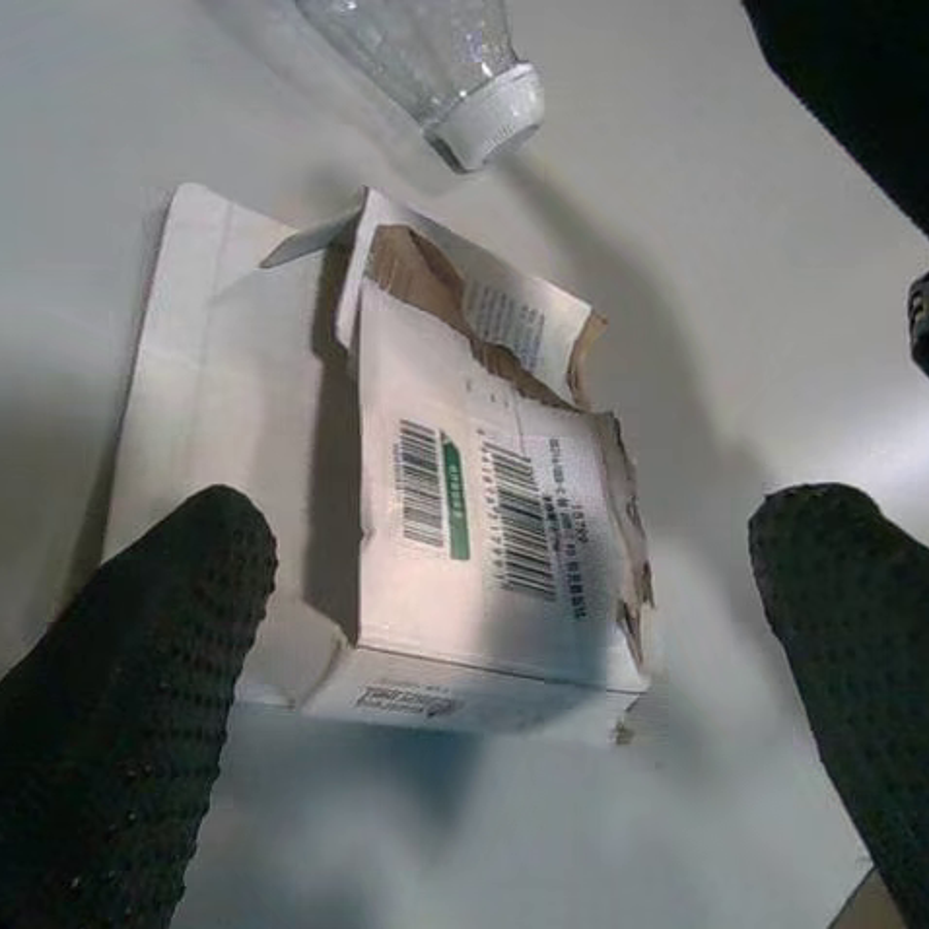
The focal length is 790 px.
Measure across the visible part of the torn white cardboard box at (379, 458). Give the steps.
Physical span ≈ 9.9 cm
Opposite edges: (123, 426), (634, 490)
Span in the image = sqrt((634 - 123)^2 + (490 - 426)^2) = 515 px
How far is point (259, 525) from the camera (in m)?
0.094
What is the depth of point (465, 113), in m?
0.205
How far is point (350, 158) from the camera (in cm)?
19.9
